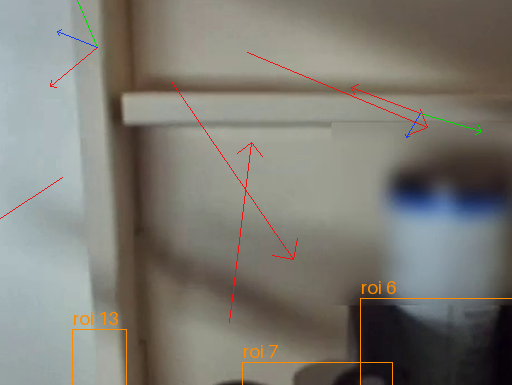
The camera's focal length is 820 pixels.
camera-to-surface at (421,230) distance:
16 cm.
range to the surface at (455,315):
15 cm.
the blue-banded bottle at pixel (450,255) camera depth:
15 cm.
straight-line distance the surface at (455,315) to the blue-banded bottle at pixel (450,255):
1 cm.
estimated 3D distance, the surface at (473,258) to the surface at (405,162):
5 cm.
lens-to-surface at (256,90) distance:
19 cm.
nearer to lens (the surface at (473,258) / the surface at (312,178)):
The surface at (473,258).
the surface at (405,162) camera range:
20 cm.
